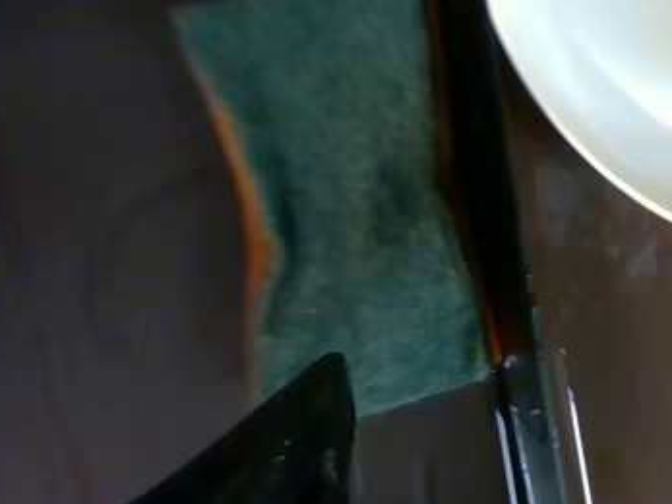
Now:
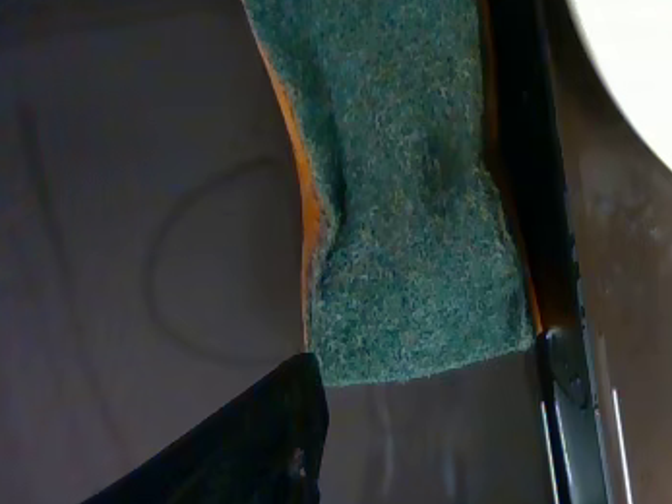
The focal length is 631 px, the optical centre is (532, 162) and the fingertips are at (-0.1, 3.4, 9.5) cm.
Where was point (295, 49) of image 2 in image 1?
[236, 75]
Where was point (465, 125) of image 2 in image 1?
[416, 151]
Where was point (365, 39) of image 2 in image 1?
[310, 64]
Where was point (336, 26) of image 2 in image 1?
[278, 50]
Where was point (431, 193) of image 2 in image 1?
[382, 224]
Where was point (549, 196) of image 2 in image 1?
[504, 223]
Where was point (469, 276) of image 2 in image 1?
[423, 307]
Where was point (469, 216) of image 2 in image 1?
[422, 245]
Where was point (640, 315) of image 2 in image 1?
[599, 334]
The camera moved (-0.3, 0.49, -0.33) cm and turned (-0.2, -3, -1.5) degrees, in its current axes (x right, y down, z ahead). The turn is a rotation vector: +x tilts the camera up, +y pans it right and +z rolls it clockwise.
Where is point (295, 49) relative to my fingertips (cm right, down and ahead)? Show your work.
Match in image 1: (236, 75)
Lens distortion: small
With the camera's turn undone = (236, 75) rotated by (0.2, 3, 1.5) degrees = (278, 68)
Shift in y = 68 - 49 = 19 px
Pixels from centre = 68 - 162 = -94 px
Depth = (focal length * move down - pixels from centre * move ahead) / shift = (631 * 0.49 - (-94) * (-0.33)) / 19 = (309.19 - 31.02) / 19 = 278.17 / 19 = 14.6 cm
Right of the camera = (x - centre x) * depth / focal length = (295 - 532) * 14.6 / 631 = -5.5 cm
Down from the camera = (y - centre y) * depth / focal length = (49 - 162) * 14.6 / 631 = -2.6 cm
From the fingertips = (right, down, depth) - fingertips = (-5.5, -2.6, 14.6) - (-0.1, 3.4, 9.5) = (-5.4, -6.0, 5.1) cm
Between the fingers? no
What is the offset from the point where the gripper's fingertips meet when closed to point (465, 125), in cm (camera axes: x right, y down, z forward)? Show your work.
Match in image 1: (416, 151)
Lens distortion: small
With the camera's turn undone = (416, 151) rotated by (0.2, 3, 1.5) degrees = (450, 146)
Shift in y = 146 - 125 = 21 px
Pixels from centre = 146 - 162 = -16 px
Depth = (focal length * move down - pixels from centre * move ahead) / shift = (631 * 0.49 - (-16) * (-0.33)) / 21 = (309.19 - 5.28) / 21 = 303.91 / 21 = 14.5 cm
Right of the camera = (x - centre x) * depth / focal length = (465 - 532) * 14.5 / 631 = -1.5 cm
Down from the camera = (y - centre y) * depth / focal length = (125 - 162) * 14.5 / 631 = -0.9 cm
From the fingertips = (right, down, depth) - fingertips = (-1.5, -0.9, 14.5) - (-0.1, 3.4, 9.5) = (-1.4, -4.3, 5.0) cm
Between the fingers? no
